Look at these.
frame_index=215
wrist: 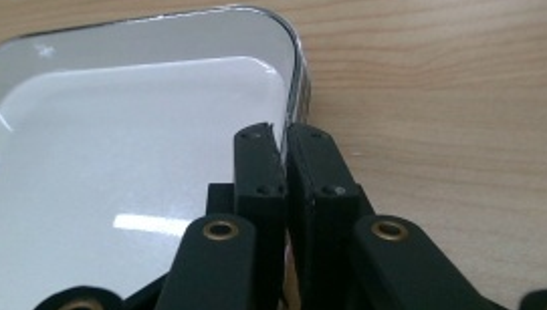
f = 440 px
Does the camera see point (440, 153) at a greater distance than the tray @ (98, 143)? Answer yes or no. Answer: No.
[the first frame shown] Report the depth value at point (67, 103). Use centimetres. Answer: 18.4
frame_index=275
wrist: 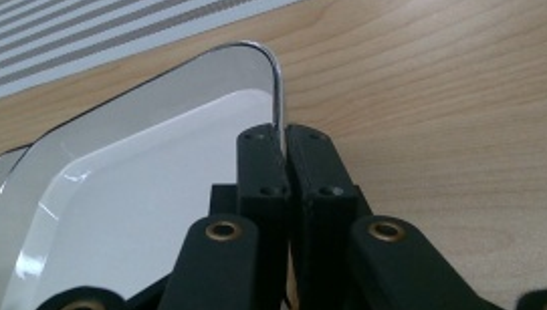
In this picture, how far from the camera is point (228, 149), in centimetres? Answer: 18.2
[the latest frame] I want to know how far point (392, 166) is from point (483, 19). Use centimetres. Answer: 7.7
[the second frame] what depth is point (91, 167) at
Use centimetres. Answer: 21.0
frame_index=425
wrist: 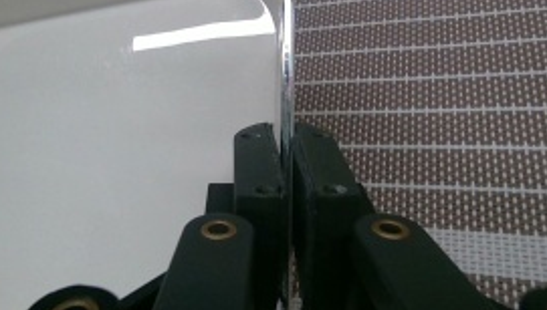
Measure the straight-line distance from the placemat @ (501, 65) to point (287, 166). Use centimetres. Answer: 8.4
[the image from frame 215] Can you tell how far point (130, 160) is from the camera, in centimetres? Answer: 16.3
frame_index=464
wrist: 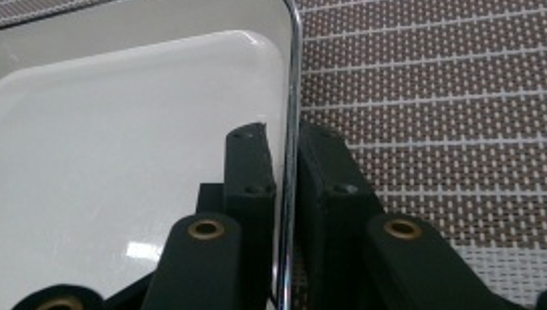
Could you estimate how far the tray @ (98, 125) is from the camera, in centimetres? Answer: 13.7
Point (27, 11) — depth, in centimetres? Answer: 19.5
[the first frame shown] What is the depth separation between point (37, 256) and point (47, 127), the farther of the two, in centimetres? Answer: 2.8
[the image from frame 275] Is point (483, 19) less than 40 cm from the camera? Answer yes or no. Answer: Yes.
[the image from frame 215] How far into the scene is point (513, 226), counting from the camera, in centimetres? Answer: 12.2
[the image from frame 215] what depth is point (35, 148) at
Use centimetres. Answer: 17.7
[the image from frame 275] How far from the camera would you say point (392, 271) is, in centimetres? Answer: 6.3
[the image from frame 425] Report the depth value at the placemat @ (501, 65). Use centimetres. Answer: 13.6
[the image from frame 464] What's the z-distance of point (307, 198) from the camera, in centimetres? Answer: 7.9
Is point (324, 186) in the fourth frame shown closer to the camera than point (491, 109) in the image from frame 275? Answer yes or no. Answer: Yes.
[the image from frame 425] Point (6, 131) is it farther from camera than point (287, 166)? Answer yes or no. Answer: Yes.
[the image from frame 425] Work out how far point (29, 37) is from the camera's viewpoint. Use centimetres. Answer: 16.6
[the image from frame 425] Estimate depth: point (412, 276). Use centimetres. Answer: 6.2
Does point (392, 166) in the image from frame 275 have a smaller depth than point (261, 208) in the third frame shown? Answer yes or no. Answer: No.
